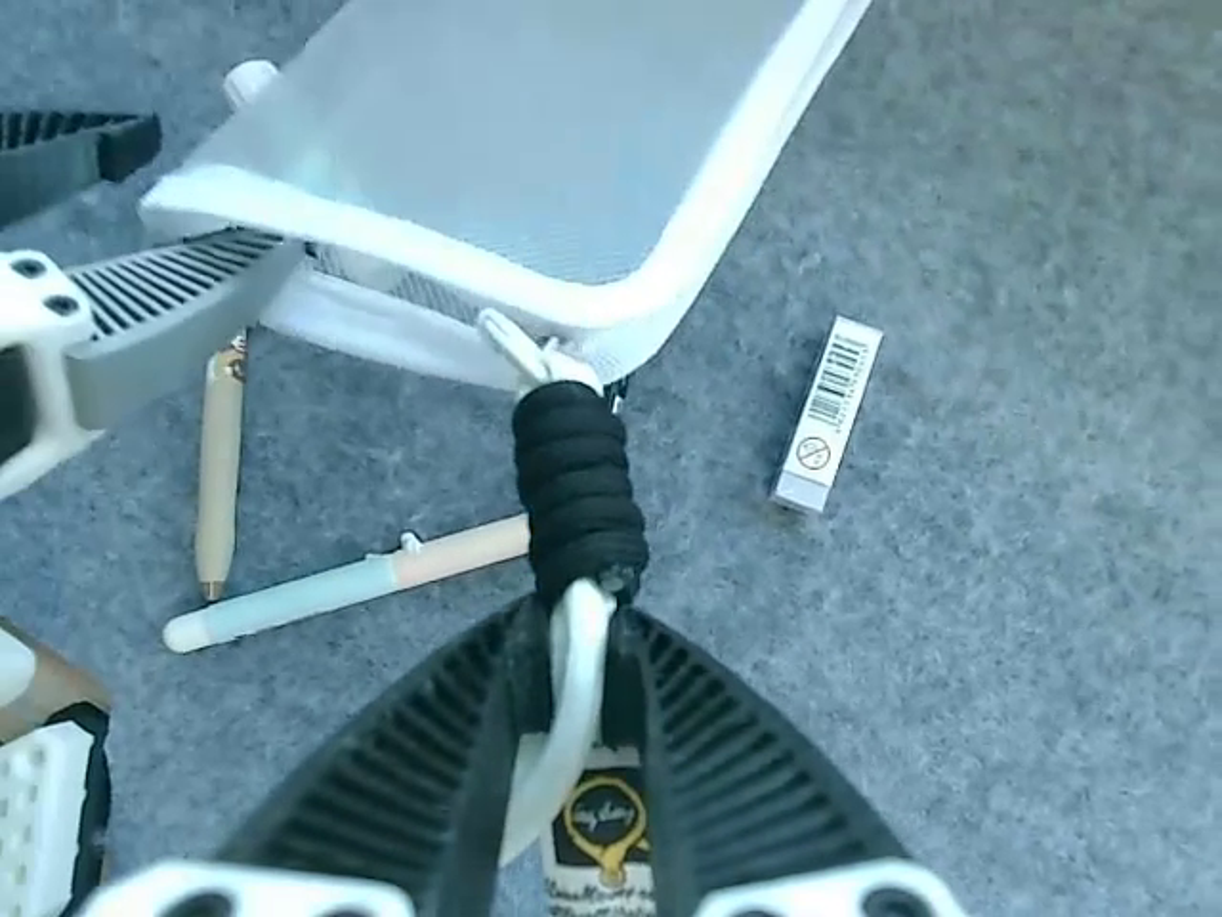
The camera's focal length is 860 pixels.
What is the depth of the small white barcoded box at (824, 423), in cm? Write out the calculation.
Actual size ~ 6.1 cm
Opposite edges: (795, 506), (861, 323)
Size in the image = sqrt((861 - 795)**2 + (506 - 323)**2) = 195 px
Distance = focal length * actual size / size in the image = 860 * 6.1 / 195 = 26.9 cm
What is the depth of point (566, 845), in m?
0.12
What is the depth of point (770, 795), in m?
0.09
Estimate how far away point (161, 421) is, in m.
0.28
